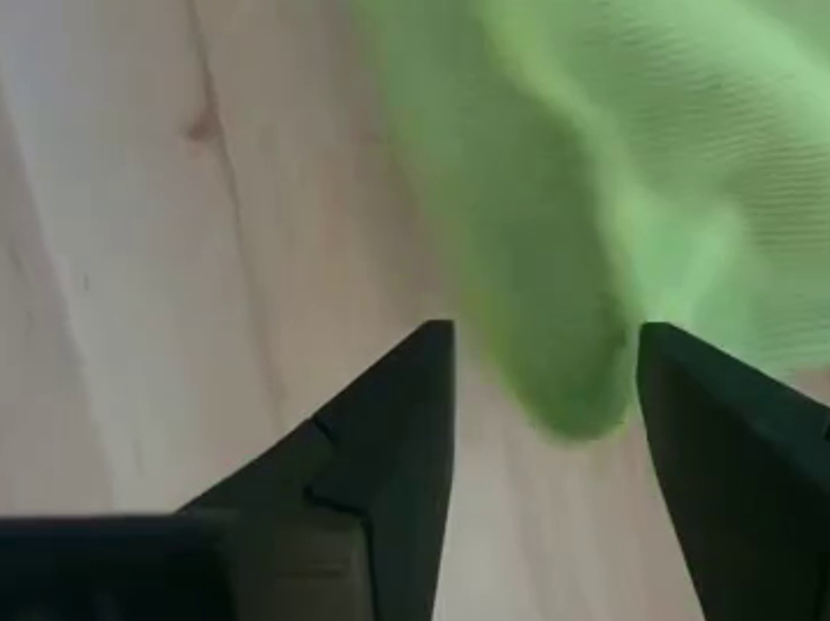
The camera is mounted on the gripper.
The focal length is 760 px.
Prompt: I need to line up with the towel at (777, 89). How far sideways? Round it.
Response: Right by 4 cm.

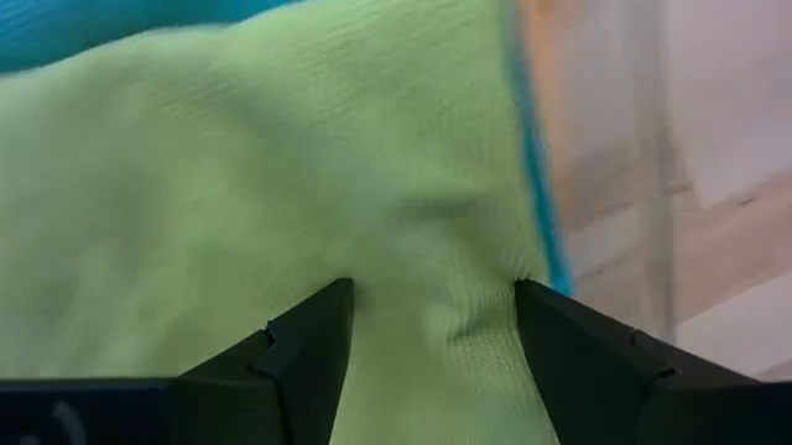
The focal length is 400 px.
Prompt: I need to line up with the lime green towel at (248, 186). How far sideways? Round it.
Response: Left by 5 cm.

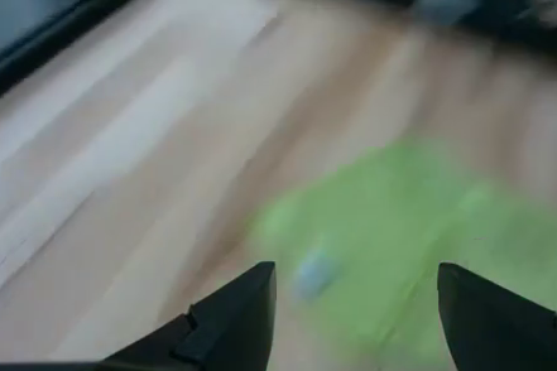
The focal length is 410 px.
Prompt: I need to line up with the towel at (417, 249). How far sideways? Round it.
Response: Right by 6 cm.

